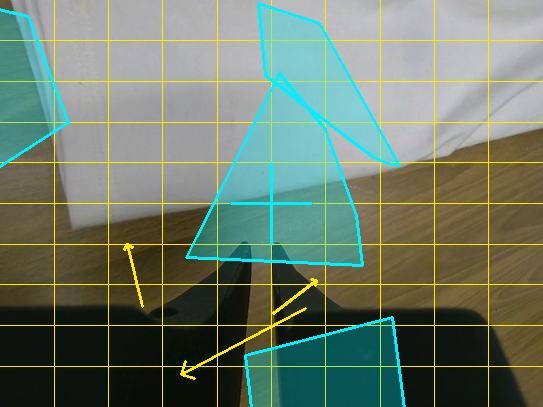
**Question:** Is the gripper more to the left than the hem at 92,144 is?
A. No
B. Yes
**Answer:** A

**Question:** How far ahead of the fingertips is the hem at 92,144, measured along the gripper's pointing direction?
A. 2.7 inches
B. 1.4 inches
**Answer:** B

